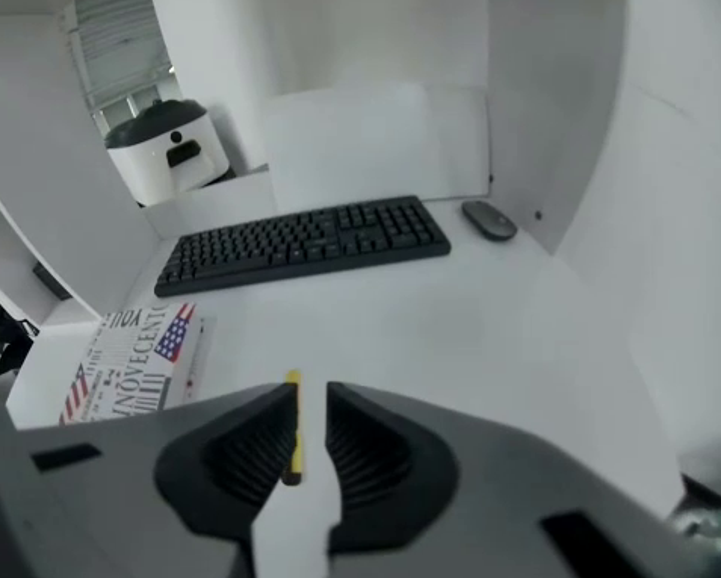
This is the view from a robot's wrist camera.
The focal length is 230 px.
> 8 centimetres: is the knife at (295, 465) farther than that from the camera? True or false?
True.
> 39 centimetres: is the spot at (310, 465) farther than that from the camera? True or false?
False.
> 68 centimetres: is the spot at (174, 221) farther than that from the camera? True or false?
False.
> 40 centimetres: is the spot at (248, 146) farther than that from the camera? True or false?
True.
